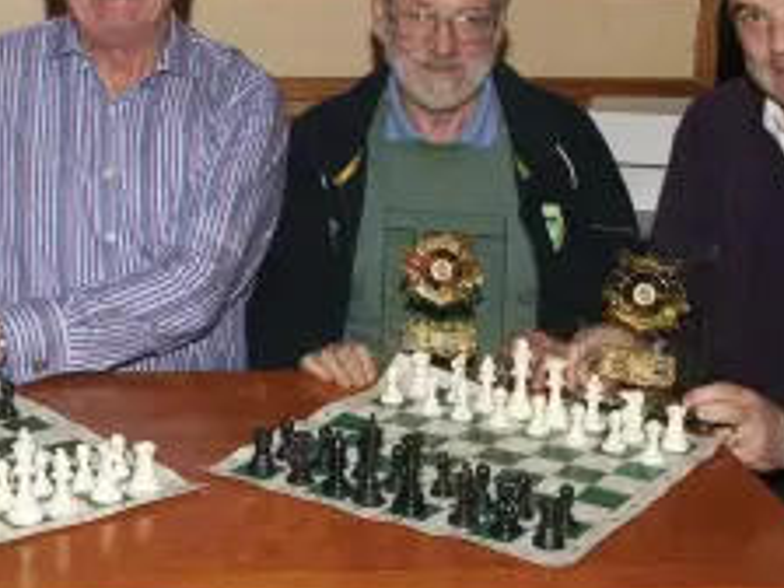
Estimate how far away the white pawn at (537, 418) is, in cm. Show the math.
Opposite edges: (537, 393), (537, 437)
True span ≈ 6.4 cm
Span in the image = 437 − 393 = 44 px
Focal length ≈ 1480 px
Distance = focal length × true span / span in the image = 1480 × 6.4 / 44 = 215.3 cm
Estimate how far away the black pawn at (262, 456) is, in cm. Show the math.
Opposite edges: (269, 427), (261, 478)
True span ≈ 6.9 cm
Span in the image = √((269 − 261)² + (478 − 427)²) = 52 px
Distance = focal length × true span / span in the image = 1480 × 6.9 / 52 = 196.4 cm
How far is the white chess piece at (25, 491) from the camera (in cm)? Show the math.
Opposite edges: (29, 458), (17, 527)
True span ≈ 8.5 cm
Span in the image = √((29 − 17)² + (527 − 458)²) = 70 px
Distance = focal length × true span / span in the image = 1480 × 8.5 / 70 = 179.7 cm
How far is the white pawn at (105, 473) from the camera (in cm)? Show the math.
Opposite edges: (111, 454), (99, 504)
True span ≈ 6.5 cm
Span in the image = √((111 − 99)² + (504 − 454)²) = 51 px
Distance = focal length × true span / span in the image = 1480 × 6.5 / 51 = 188.6 cm
